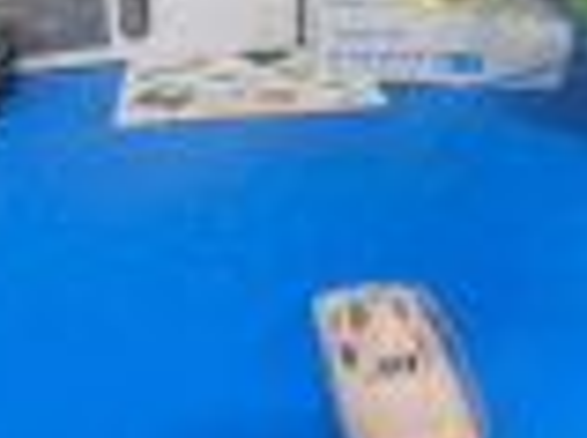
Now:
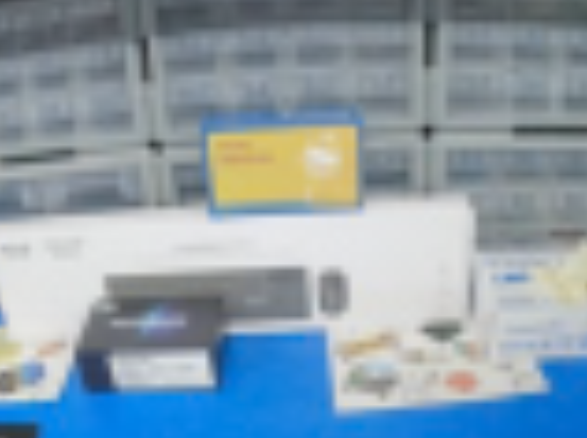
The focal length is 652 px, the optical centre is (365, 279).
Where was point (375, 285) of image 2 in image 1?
[184, 0]
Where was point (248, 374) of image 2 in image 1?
[33, 107]
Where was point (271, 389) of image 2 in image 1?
[49, 113]
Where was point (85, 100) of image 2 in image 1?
out of view
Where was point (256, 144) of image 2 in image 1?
out of view
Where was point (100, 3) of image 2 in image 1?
out of view
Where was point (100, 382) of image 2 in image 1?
out of view
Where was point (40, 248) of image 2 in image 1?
out of view
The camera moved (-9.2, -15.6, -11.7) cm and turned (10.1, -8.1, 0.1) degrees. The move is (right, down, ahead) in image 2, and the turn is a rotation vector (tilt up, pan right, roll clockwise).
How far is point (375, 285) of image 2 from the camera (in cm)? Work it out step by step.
Same point in image 1: (184, 0)
Lens distortion: too large to triangulate
Depth by eye ~ 69.5 cm
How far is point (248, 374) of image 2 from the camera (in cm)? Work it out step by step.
Same point in image 1: (33, 107)
Lens distortion: too large to triangulate
Depth by eye ~ 65.8 cm
